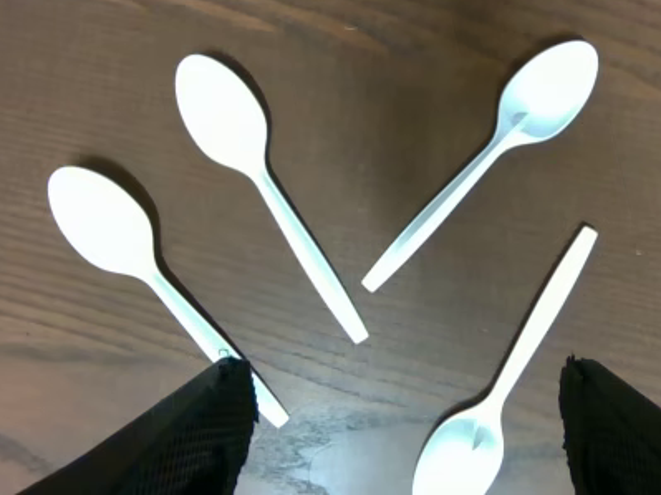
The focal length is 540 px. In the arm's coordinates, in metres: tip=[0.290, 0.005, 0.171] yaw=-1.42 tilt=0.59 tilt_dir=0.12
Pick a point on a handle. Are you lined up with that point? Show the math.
Handle: pixel (303, 245)
Spot straight below the gripper: (391, 311)
Offset right in the image ~ -0.046 m
Offset up in the image ~ 0.033 m
Image right, in the arm's axes = (cos(yaw), sin(yaw)) = (cos(-1.42), sin(-1.42)) = (0.150, -0.989)
Image up, in the arm's axes = (-sin(yaw), cos(yaw)) = (0.989, 0.150)
Move = offset right * image right + offset up * image up = -0.046 * (0.150, -0.989) + 0.033 * (0.989, 0.150) = (0.026, 0.050) m
Target = tip + move = (0.290, 0.005) + (0.026, 0.050) = (0.316, 0.055) m
Length of the move = sqrt(0.026**2 + 0.050**2) = 0.056 m
Lined up (within 0.02 m)? 0.056 >= 0.02, so no
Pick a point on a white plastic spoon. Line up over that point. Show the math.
White plastic spoon: pixel (550, 86)
Spot straight below the gripper: (391, 311)
Offset right in the image ~ 0.080 m
Offset up in the image ~ 0.115 m
Image right, in the arm's axes = (cos(yaw), sin(yaw)) = (cos(-1.42), sin(-1.42)) = (0.150, -0.989)
Image up, in the arm's axes = (-sin(yaw), cos(yaw)) = (0.989, 0.150)
Move = offset right * image right + offset up * image up = 0.080 * (0.150, -0.989) + 0.115 * (0.989, 0.150) = (0.126, -0.062) m
Target = tip + move = (0.290, 0.005) + (0.126, -0.062) = (0.416, -0.057) m
Length of the move = sqrt(0.126**2 + (-0.062)**2) = 0.140 m
Lined up already (within 0.02 m)? 0.140 >= 0.02, so no
